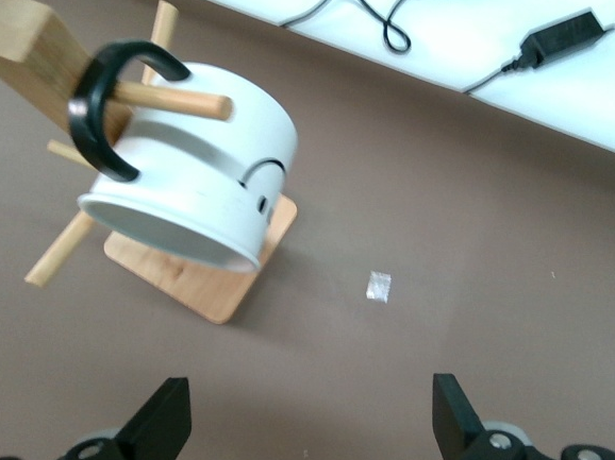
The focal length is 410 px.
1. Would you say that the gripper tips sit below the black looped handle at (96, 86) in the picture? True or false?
true
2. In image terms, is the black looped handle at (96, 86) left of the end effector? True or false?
true
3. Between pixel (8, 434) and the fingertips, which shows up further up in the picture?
the fingertips
